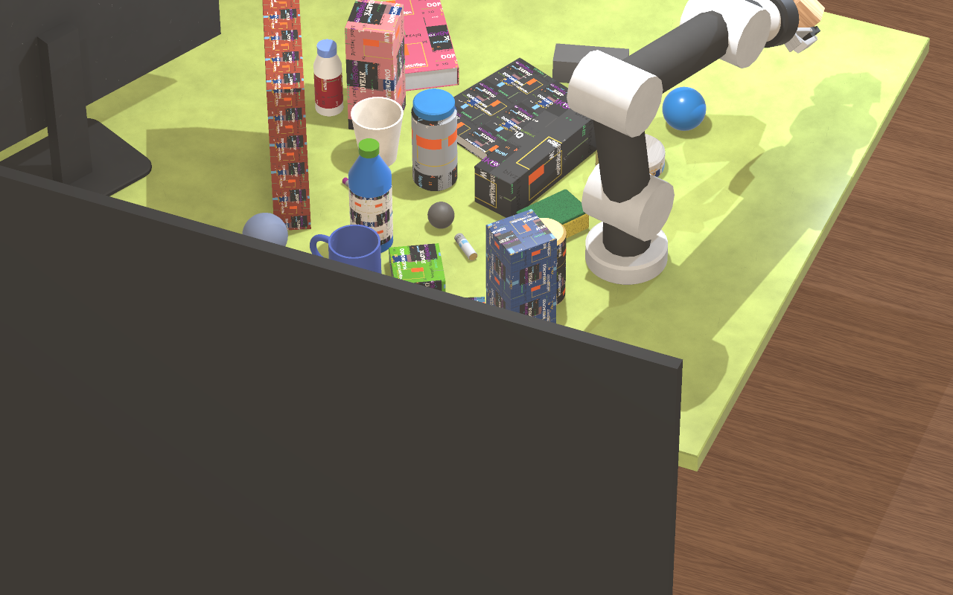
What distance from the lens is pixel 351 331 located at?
15.840ft

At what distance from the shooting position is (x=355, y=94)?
5385mm

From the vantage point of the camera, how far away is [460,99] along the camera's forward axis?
5457mm

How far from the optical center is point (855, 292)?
20.463 feet

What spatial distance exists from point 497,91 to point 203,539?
831mm

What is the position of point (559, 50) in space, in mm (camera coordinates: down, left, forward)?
(-381, -128, 5509)

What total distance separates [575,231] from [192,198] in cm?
57.5

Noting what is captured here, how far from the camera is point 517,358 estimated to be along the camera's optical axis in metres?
4.730

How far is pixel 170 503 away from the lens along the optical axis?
5.221 m

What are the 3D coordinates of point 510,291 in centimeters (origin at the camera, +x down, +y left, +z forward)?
(-0.9, -4.7, 492.7)

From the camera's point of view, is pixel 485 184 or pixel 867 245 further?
pixel 867 245

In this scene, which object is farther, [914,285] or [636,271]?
[914,285]

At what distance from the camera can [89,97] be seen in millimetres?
5299

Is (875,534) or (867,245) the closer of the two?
(875,534)

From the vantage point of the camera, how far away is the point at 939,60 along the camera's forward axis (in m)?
6.726

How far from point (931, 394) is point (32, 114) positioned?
1691 mm

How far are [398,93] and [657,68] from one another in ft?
1.850
